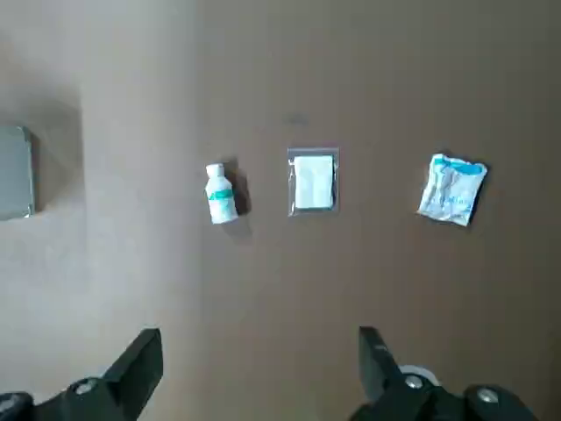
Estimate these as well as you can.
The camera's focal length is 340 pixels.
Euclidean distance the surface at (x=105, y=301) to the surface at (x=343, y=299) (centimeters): 45.4
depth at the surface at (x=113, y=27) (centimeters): 58.1
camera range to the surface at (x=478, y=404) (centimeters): 8.8
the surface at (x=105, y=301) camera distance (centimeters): 65.0
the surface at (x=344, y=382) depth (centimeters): 64.9
